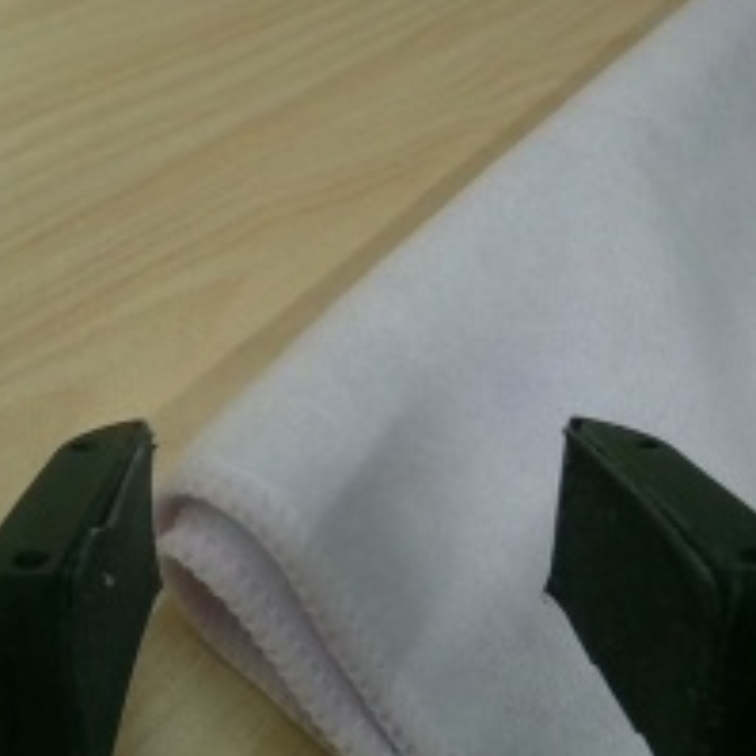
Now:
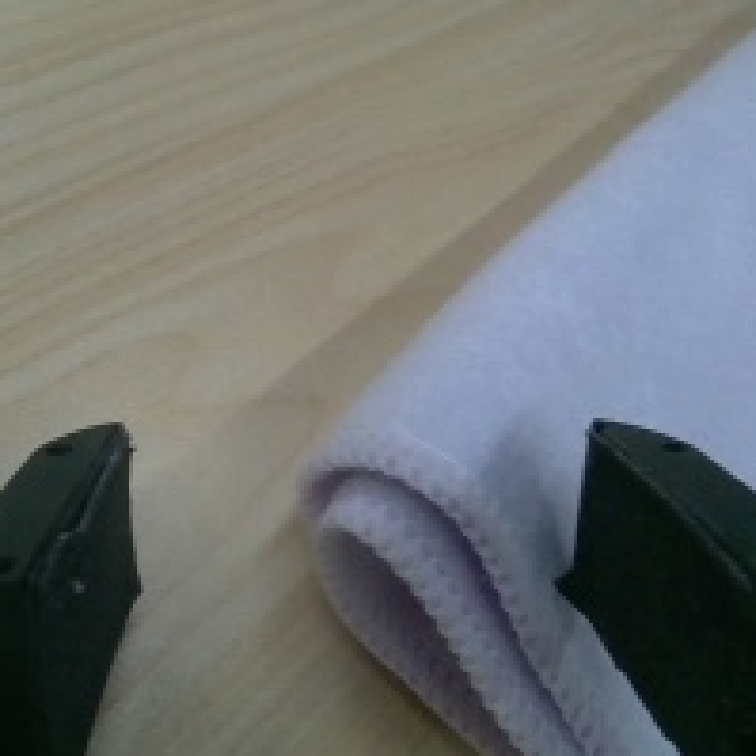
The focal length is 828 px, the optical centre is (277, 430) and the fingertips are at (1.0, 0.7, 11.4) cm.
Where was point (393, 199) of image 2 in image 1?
[277, 243]
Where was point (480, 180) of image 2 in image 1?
[364, 217]
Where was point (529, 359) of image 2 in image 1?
[352, 376]
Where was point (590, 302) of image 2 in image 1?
[425, 315]
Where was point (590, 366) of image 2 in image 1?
[421, 376]
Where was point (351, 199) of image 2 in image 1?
[236, 247]
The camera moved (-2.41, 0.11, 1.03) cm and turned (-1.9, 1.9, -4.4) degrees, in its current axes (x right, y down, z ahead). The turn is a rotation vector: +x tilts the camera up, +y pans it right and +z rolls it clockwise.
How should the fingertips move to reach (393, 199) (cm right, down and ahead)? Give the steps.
Same point in image 1: (277, 243)
Lens distortion: small
Corrected for the turn = (277, 243) rotated by (1.9, -1.9, 4.4) degrees = (265, 213)
Shift in x = 265 - 393 = -128 px
Pixels from centre = 265 - 277 = -12 px
Depth = (focal length * move right - pixels from centre * move ahead) / shift = (828 * (-2.41) - (-12) * 1.03) / (-128) = (-1995.48 - (-12.36)) / (-128) = -1983.12 / (-128) = 15.5 cm
Right of the camera = (x - centre x) * depth / focal length = (393 - 277) * 15.5 / 828 = 2.2 cm
Down from the camera = (y - centre y) * depth / focal length = (199 - 430) * 15.5 / 828 = -4.3 cm
From the fingertips = (right, down, depth) - fingertips = (2.2, -4.3, 15.5) - (1.0, 0.7, 11.4) = (1.2, -5.0, 4.1) cm
Between the fingers? no
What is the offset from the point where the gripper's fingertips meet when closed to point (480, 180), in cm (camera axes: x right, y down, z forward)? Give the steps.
Same point in image 1: (364, 217)
Lens distortion: small
Corrected for the turn = (364, 217) rotated by (1.9, -1.9, 4.4) degrees = (354, 195)
Shift in x = 354 - 480 = -126 px
Pixels from centre = 354 - 277 = 77 px
Depth = (focal length * move right - pixels from centre * move ahead) / shift = (828 * (-2.41) - 77 * 1.03) / (-126) = (-1995.48 - 79.31) / (-126) = -2074.79 / (-126) = 16.5 cm
Right of the camera = (x - centre x) * depth / focal length = (480 - 277) * 16.5 / 828 = 4.0 cm
Down from the camera = (y - centre y) * depth / focal length = (180 - 430) * 16.5 / 828 = -5.0 cm
From the fingertips = (right, down, depth) - fingertips = (4.0, -5.0, 16.5) - (1.0, 0.7, 11.4) = (3.0, -5.7, 5.1) cm
Between the fingers? no
